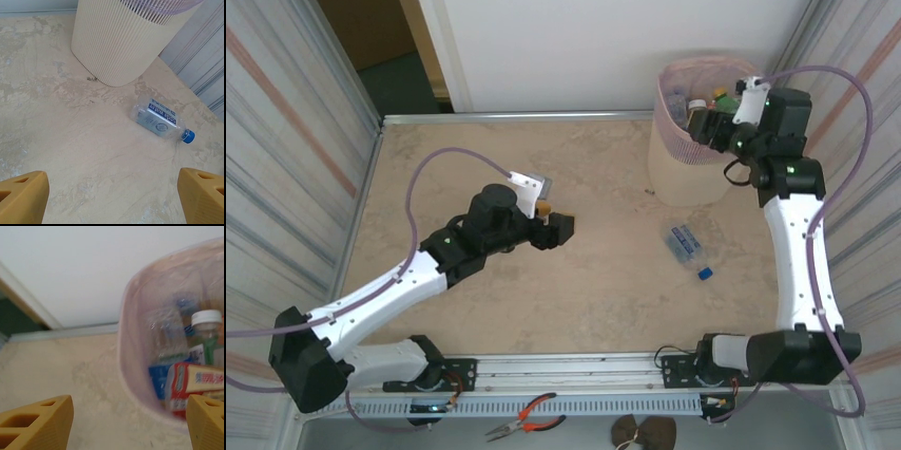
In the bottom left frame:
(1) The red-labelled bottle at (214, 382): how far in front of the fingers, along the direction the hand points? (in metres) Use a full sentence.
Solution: Along the tool axis, the red-labelled bottle at (214, 382) sits beyond the tool tip by 0.07 m.
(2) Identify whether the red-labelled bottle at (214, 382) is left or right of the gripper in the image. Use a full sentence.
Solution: With respect to the fingers, the red-labelled bottle at (214, 382) is located on the right.
